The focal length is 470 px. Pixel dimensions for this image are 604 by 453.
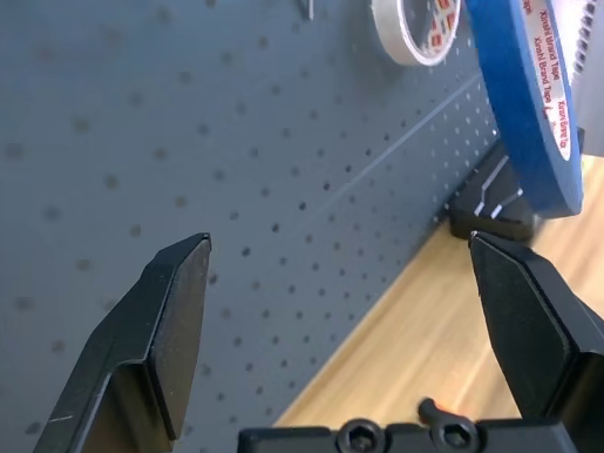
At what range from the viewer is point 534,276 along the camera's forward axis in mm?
97

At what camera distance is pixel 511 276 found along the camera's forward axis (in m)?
0.10

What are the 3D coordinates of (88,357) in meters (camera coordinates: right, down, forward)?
(-0.037, 0.023, 0.081)

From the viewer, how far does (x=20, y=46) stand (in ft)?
0.55

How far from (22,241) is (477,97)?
0.53 meters

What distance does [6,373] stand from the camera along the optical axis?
18.6cm

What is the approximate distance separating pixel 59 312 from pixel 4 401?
3.9cm

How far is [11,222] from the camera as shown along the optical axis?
176 millimetres

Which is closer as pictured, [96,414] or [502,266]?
[96,414]

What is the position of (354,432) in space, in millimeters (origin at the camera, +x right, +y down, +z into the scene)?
(7, 28, 61)

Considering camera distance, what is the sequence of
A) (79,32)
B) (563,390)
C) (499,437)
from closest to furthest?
(499,437), (563,390), (79,32)

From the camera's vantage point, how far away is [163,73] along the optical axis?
213 mm

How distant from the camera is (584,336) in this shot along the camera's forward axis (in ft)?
0.27

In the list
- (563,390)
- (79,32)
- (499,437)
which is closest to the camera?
(499,437)

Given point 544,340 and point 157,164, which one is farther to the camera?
point 157,164

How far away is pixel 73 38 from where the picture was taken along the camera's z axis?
0.591 ft

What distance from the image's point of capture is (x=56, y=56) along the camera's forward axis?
0.18 metres

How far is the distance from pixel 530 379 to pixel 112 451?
0.08 meters

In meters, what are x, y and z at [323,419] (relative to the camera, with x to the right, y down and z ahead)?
(0.016, 0.145, 0.344)

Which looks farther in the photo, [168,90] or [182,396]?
[168,90]

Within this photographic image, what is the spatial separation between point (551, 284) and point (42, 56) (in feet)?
0.60

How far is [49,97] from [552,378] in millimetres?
186
